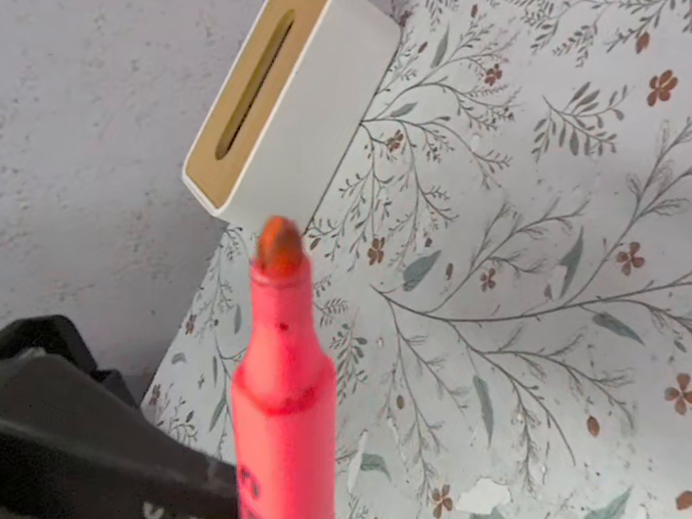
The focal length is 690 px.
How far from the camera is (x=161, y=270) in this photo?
0.73 meters

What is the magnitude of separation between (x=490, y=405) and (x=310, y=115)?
0.848 ft

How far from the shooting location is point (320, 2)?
0.50 metres

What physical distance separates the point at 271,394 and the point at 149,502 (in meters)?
0.07

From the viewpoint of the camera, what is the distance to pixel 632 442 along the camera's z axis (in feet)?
0.82

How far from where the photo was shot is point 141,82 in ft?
2.20

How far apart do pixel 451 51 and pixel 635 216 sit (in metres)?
0.21

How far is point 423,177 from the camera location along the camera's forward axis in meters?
0.43

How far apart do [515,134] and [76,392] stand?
26.5 centimetres

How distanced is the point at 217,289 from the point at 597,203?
387mm

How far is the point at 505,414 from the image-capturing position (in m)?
0.31

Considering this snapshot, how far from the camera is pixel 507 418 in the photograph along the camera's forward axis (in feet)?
1.01

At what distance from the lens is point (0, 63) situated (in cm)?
62.8

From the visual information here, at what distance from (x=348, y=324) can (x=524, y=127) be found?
161 mm

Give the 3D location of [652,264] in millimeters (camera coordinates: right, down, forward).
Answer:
(129, 2, 268)

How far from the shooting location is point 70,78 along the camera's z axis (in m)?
0.65

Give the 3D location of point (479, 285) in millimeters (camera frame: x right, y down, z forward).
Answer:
(71, 13, 354)

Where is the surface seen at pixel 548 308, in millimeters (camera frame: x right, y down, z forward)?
(95, 21, 308)
